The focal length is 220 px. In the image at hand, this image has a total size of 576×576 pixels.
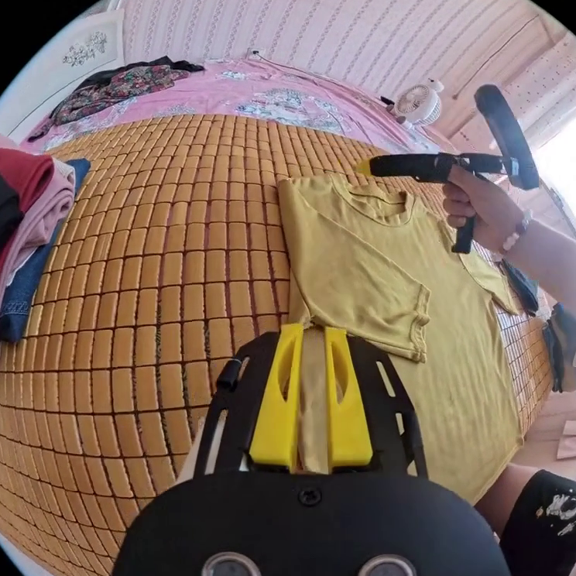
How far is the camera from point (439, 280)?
0.312 m

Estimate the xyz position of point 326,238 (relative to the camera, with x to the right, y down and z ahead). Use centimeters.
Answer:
(4.8, -6.5, 27.9)

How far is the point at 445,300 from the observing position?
296 mm

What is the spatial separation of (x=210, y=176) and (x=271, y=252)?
0.153 metres

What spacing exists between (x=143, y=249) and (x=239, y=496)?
244 millimetres

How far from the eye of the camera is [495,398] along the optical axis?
231mm

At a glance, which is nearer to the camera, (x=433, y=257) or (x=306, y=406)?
(x=306, y=406)

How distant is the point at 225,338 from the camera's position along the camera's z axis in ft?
0.617

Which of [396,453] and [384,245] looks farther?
[384,245]

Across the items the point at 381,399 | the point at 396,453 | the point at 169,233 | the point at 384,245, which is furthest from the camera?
the point at 384,245

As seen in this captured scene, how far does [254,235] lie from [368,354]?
19.6 centimetres

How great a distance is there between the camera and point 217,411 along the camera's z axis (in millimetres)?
70

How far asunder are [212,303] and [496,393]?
1.519 feet

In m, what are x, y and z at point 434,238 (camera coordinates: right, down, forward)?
(0.282, -0.109, 0.367)

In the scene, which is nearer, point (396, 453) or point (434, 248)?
point (396, 453)

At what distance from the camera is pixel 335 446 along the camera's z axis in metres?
0.055

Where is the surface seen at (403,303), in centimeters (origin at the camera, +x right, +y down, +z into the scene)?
(15.3, 1.7, 26.4)

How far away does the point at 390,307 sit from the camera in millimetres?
254

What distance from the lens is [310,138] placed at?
0.422 m

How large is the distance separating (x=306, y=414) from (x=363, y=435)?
13.1 cm

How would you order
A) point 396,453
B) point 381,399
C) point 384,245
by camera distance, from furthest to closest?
1. point 384,245
2. point 381,399
3. point 396,453

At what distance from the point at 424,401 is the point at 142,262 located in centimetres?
35.4

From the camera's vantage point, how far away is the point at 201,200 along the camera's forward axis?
0.258 meters
